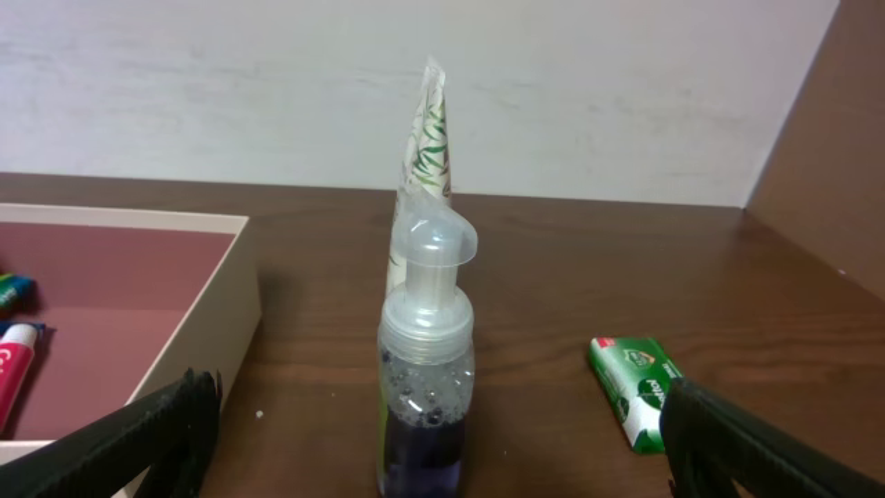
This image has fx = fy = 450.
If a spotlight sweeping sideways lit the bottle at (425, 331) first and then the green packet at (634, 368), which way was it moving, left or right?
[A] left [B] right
B
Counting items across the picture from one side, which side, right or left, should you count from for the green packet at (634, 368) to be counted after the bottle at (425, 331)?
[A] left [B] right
A
